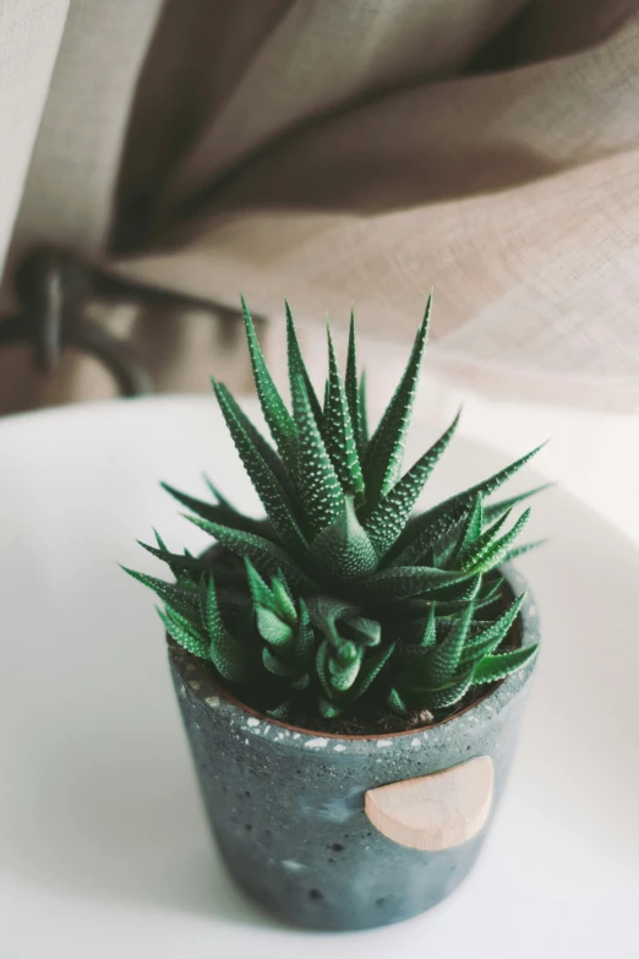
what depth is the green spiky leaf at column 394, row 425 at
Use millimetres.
340 millimetres.

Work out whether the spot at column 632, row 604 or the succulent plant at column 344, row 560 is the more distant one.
The spot at column 632, row 604.

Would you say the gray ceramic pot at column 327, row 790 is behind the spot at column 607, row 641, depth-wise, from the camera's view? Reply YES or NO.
NO.

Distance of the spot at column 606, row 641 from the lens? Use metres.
0.415 metres.

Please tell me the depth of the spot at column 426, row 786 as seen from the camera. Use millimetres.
318 millimetres.

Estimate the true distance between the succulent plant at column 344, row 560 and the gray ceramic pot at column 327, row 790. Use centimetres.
5.7 centimetres.

